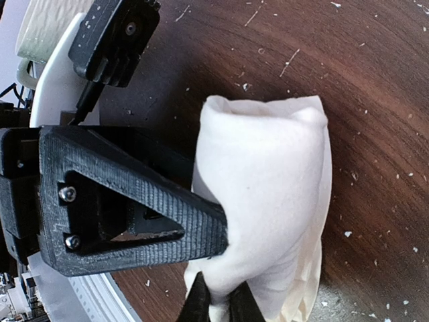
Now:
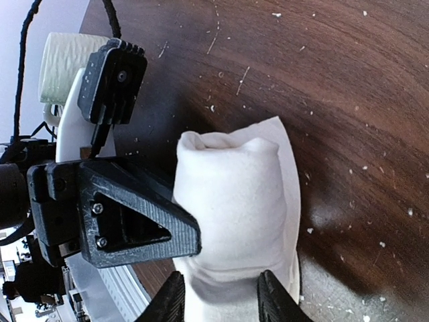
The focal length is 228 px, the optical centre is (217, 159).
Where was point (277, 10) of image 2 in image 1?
[337, 0]
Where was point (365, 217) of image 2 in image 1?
[405, 222]
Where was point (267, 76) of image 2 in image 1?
[320, 63]
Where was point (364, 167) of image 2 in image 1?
[410, 173]
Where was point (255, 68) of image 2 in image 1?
[307, 52]
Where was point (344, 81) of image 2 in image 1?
[401, 87]
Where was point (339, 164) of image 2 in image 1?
[387, 167]
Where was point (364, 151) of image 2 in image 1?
[412, 158]
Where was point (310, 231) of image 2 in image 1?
[347, 234]
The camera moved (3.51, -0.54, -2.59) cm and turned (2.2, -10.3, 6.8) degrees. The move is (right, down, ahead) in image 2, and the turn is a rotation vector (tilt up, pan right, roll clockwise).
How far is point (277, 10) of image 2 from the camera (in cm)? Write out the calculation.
In image 1: (337, 0)
Lens distortion: too large to triangulate
Depth by eye: about 10.7 cm
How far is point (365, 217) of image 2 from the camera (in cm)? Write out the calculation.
In image 1: (405, 222)
Lens distortion: too large to triangulate
Depth by eye: about 8.6 cm
